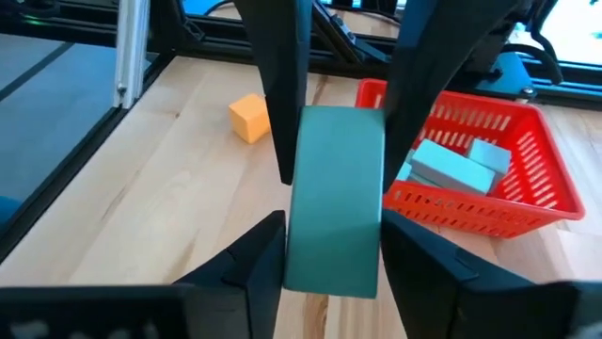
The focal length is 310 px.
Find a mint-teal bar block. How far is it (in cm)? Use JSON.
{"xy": [337, 183], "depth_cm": 9.4}
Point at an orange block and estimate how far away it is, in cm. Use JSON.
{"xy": [249, 119], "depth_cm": 27.7}
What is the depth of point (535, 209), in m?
0.19
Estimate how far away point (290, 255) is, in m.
0.09
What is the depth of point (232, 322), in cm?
5.4
